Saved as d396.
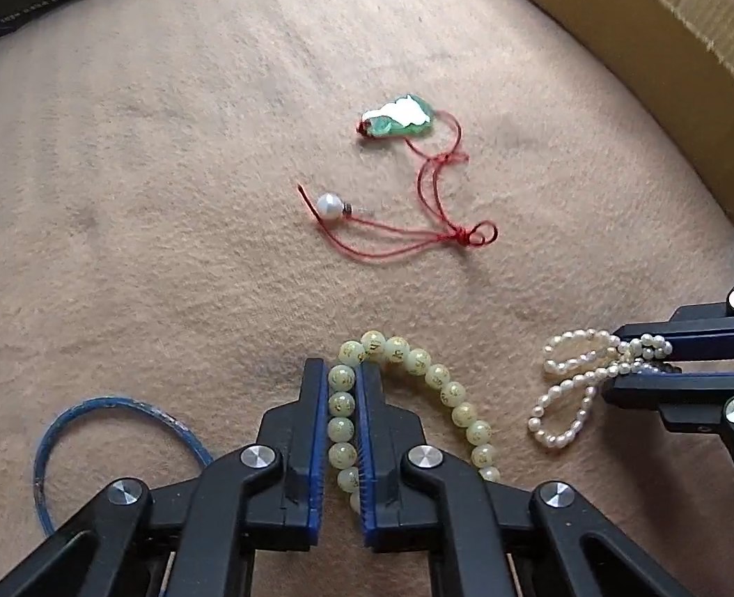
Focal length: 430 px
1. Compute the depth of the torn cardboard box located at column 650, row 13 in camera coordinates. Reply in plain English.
I'd estimate 139 mm.
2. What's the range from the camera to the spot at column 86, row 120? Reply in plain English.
152 mm from the camera.
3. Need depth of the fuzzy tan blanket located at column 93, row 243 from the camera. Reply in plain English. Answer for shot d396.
Somewhere near 134 mm.
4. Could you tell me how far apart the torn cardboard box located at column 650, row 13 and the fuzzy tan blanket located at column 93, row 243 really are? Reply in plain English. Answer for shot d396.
Close to 268 mm.
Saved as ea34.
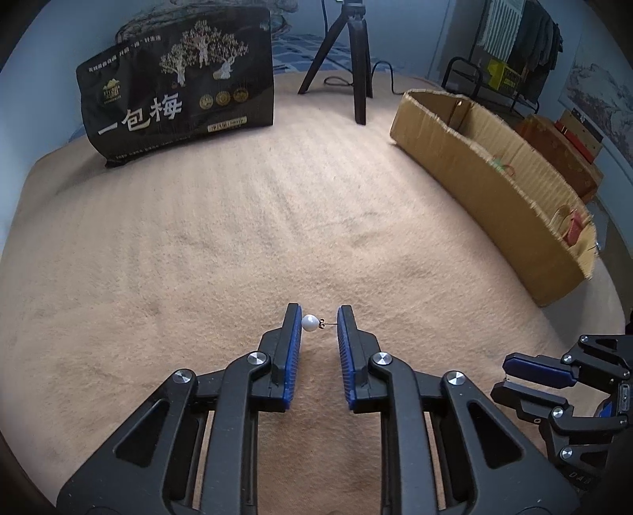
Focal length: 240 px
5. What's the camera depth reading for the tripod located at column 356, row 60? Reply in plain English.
Looks like 242 mm.
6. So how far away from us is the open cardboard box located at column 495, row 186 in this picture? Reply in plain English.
About 157 mm from the camera.
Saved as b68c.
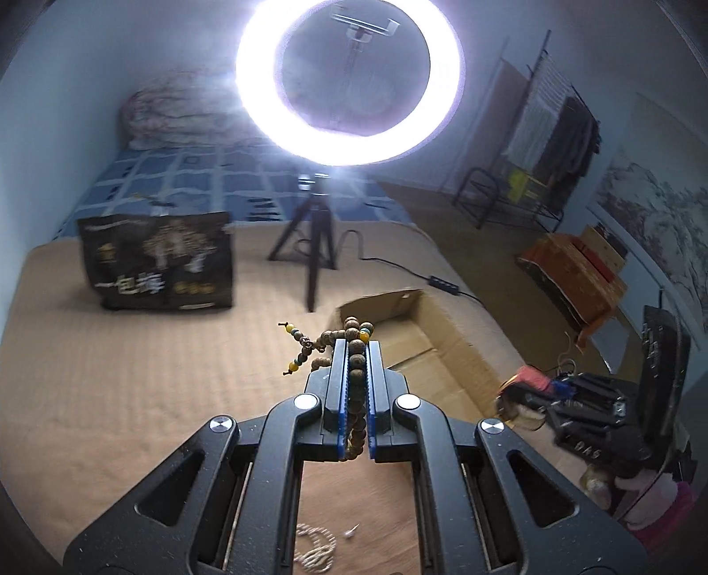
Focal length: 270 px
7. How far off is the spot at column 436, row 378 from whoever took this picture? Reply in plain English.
It's roughly 375 mm from the lens.
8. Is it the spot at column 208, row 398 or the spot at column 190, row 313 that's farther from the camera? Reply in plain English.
The spot at column 190, row 313 is more distant.
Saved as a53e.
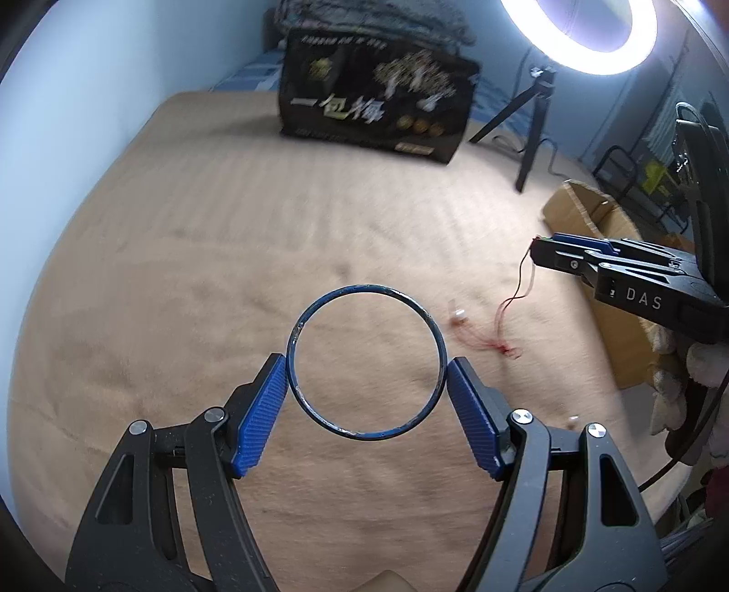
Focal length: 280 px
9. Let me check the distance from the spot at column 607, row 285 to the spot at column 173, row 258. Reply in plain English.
roughly 289 mm
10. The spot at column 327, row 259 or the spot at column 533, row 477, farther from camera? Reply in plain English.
The spot at column 327, row 259 is the more distant one.
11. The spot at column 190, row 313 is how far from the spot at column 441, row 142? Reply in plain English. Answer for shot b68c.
Straight line: 2020 mm.
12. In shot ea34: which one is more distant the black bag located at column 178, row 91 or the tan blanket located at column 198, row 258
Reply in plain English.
The black bag sits farther back.
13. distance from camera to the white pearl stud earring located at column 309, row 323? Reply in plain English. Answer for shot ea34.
That's 122 mm.
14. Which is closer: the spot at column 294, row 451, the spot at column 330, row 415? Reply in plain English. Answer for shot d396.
The nearer one is the spot at column 294, row 451.
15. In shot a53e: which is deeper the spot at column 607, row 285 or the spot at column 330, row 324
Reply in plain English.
It would be the spot at column 330, row 324.
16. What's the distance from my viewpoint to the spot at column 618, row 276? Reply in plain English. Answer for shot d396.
It's about 149 mm away.
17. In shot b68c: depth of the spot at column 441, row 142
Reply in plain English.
Maybe 1797 mm.
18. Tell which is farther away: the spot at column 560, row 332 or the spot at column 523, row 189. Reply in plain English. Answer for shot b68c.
The spot at column 523, row 189, I'd say.
